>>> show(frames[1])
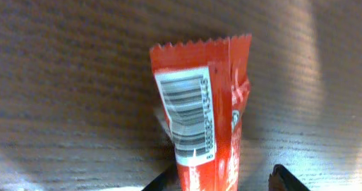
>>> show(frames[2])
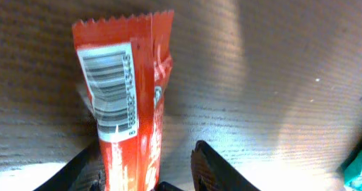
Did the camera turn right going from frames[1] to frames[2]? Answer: yes
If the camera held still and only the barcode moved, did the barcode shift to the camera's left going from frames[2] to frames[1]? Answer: no
